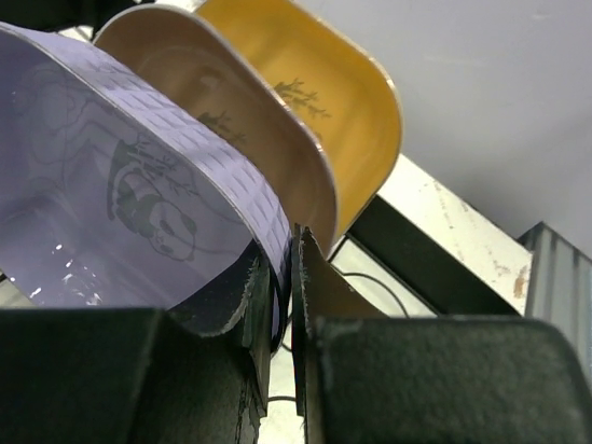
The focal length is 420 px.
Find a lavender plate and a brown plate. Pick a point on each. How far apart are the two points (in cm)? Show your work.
Lavender plate: at (101, 196), depth ~ 17.9 cm
Brown plate: at (166, 45), depth ~ 19.3 cm
Offset in the image plane ~ 7.3 cm
Depth offset = 19.3 - 17.9 = 1.4 cm
Distance = sqrt(offset in the image plane**2 + depth offset**2) = sqrt(7.3**2 + 1.4**2) = 7.4 cm
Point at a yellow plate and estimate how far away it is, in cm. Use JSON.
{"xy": [336, 88], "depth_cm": 24.7}
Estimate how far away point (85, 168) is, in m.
0.175
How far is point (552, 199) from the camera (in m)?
0.448
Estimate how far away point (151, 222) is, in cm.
17.5
